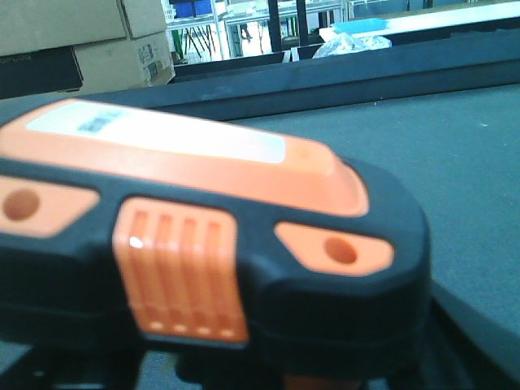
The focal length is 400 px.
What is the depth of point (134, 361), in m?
0.082
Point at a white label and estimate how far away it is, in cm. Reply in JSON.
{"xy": [138, 127], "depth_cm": 8.7}
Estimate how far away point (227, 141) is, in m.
0.088
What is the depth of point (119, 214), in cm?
6.6
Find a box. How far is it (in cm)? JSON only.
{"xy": [33, 24], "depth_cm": 72.6}
